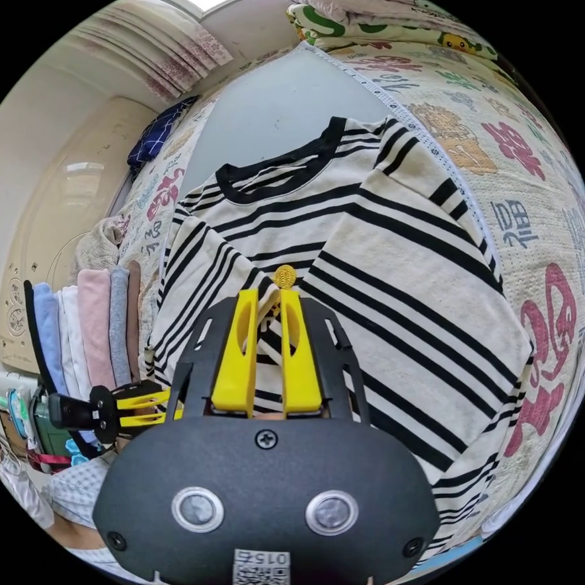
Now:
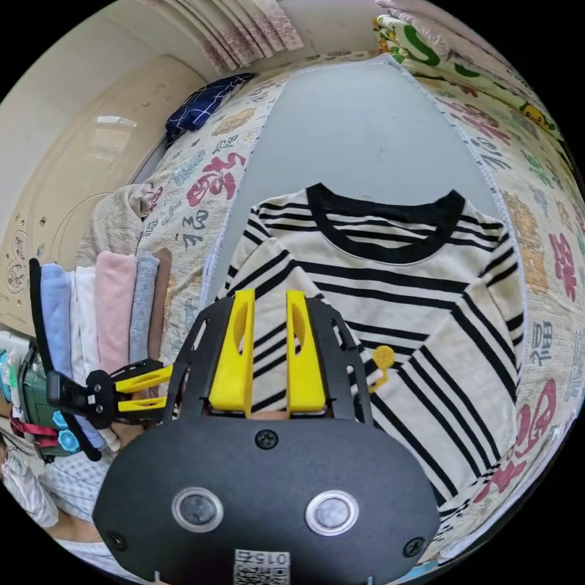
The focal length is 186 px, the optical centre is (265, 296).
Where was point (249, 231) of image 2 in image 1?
[176, 217]
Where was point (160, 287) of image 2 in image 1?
[132, 293]
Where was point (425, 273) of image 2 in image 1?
[313, 192]
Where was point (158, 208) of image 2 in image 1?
[129, 233]
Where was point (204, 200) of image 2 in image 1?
[158, 213]
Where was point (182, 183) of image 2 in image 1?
[143, 206]
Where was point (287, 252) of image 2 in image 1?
[203, 223]
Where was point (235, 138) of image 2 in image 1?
[179, 156]
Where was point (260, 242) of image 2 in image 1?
[182, 221]
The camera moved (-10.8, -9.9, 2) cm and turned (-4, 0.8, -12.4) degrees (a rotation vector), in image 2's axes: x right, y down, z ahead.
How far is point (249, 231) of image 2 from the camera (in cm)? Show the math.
Match in image 1: (176, 217)
Lens distortion: too large to triangulate
Estimated depth ≈ 26.7 cm
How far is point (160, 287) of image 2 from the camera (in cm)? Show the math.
Match in image 1: (132, 293)
Lens distortion: too large to triangulate
Estimated depth ≈ 41.3 cm
